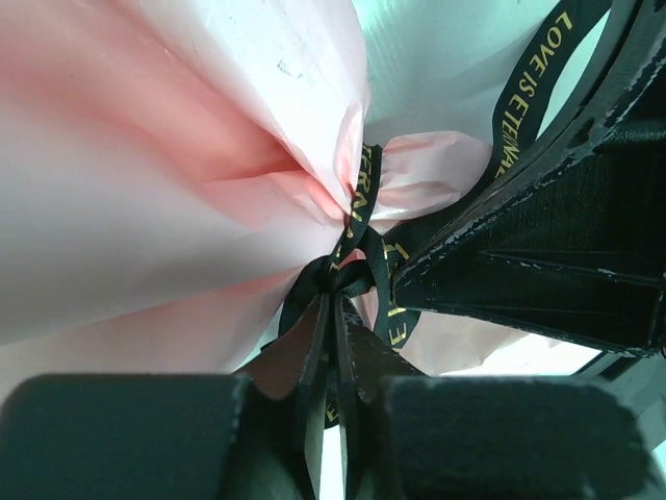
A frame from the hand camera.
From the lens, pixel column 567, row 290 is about 12.5 cm away.
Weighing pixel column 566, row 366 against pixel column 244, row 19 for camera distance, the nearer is pixel column 244, row 19.
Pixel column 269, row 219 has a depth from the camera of 11.3 cm.
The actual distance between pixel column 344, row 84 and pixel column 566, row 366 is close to 28.7 cm.
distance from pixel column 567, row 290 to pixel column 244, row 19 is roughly 11.7 cm
